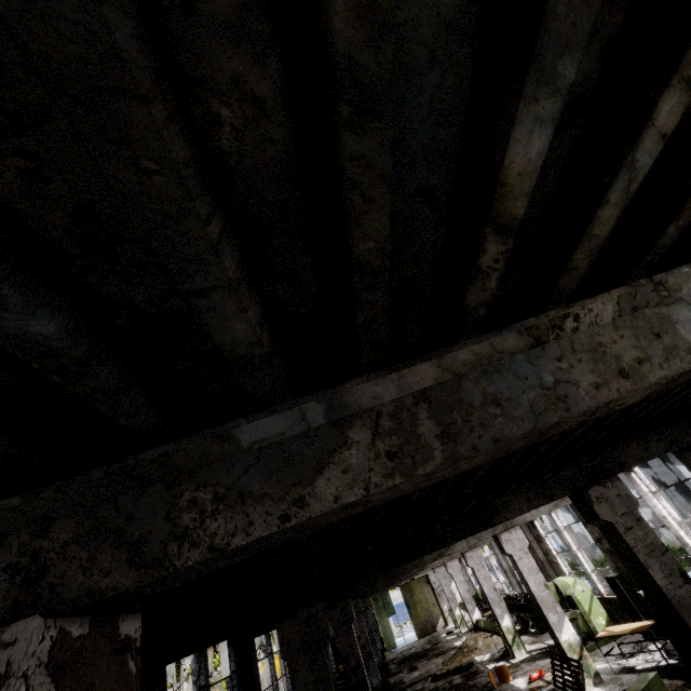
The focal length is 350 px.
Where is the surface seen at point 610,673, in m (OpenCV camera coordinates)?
(7.34, 9.08, 9.57)

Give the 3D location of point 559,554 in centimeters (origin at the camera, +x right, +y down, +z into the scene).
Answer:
(933, 909, 1504)

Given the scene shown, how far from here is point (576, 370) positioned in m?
1.50

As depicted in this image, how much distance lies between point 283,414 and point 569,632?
13359 mm

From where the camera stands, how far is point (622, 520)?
6.21 m

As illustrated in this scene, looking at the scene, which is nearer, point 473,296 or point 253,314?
point 253,314

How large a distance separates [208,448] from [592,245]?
6.08 ft

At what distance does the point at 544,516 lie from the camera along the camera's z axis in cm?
3438

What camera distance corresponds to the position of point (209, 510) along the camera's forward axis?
1.30 m

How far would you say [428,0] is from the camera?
83 cm

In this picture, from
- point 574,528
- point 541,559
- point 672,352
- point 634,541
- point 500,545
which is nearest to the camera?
point 672,352

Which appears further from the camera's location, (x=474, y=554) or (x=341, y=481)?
(x=474, y=554)

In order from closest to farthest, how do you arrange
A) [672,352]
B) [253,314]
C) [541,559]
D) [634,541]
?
[253,314] < [672,352] < [634,541] < [541,559]

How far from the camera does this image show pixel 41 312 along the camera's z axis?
0.96 metres

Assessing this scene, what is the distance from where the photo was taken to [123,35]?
0.62m

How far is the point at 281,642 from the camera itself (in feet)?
18.5

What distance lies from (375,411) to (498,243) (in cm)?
82

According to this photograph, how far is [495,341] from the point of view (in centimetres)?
148

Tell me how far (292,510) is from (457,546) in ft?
40.5

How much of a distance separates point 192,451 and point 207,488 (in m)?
0.15

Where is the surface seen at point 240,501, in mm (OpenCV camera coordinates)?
(-401, 594, 1315)

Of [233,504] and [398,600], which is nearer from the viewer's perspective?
[233,504]

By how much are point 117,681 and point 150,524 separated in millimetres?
593
